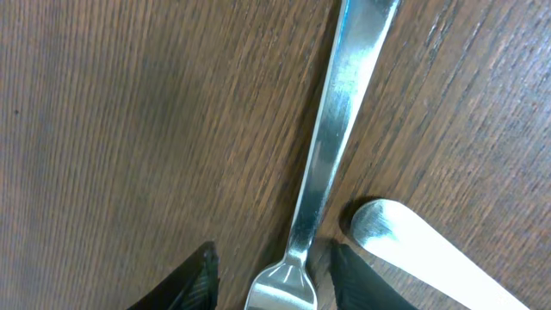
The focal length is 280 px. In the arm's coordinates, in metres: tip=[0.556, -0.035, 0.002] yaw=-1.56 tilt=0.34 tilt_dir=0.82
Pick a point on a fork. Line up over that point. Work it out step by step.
Fork: at (281, 288)
Spot straight below the gripper: (277, 245)
Gap right in the image ≈ 0.003 m
Gap up in the image ≈ -0.013 m
Image right, in the arm's axes = (cos(yaw), sin(yaw)) = (cos(-1.56), sin(-1.56)) = (0.011, -1.000)
Image up, in the arm's axes = (-sin(yaw), cos(yaw)) = (1.000, 0.011)
Move = gap right × image right + gap up × image up = 0.003 × (0.011, -1.000) + (-0.013) × (1.000, 0.011) = (-0.013, -0.003) m
Target = tip + move = (0.556, -0.035) + (-0.013, -0.003) = (0.543, -0.038) m
Distance to move = √((-0.013)² + (-0.003)²) = 0.013 m
Lined up to begin with (within 0.02 m)? 0.013 < 0.02, so yes
